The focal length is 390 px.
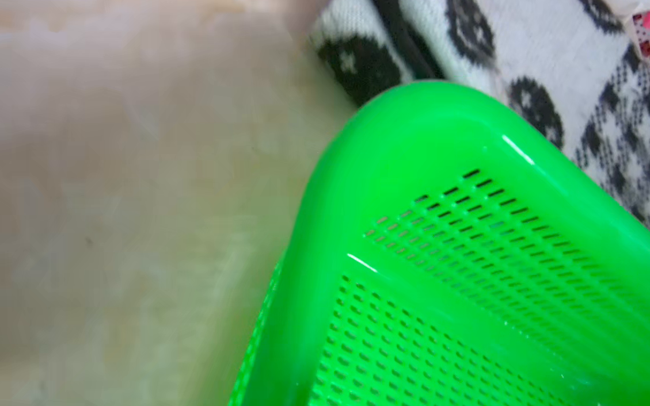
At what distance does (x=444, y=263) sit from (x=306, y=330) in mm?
121

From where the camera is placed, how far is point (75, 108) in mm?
152

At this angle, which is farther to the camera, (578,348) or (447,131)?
(578,348)

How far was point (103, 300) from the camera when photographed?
0.144 metres

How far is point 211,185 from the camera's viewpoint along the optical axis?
0.182m

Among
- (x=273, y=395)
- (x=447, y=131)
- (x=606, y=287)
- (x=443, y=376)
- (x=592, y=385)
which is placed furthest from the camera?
(x=592, y=385)

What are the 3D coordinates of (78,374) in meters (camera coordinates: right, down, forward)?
(-0.097, 0.063, 0.134)

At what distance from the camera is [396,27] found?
0.706 feet

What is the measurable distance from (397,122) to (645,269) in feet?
0.417

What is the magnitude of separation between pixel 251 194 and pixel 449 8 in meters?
0.139

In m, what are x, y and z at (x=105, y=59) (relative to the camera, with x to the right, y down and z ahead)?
(-0.100, -0.061, 0.163)

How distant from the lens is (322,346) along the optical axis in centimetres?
9.7

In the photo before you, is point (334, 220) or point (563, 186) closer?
point (334, 220)

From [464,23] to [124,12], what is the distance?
0.178m

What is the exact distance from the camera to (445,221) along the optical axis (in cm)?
17.1

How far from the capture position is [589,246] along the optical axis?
17.1 cm

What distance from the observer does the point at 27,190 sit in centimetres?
13.6

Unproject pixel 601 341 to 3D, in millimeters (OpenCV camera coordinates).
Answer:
(147, 73, 240)

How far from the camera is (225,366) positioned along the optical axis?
0.169 m

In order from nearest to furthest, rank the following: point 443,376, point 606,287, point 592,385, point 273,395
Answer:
1. point 273,395
2. point 606,287
3. point 443,376
4. point 592,385

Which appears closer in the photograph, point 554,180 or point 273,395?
point 273,395

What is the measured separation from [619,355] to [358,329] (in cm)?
15.8

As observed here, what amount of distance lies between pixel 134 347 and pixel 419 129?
0.134m
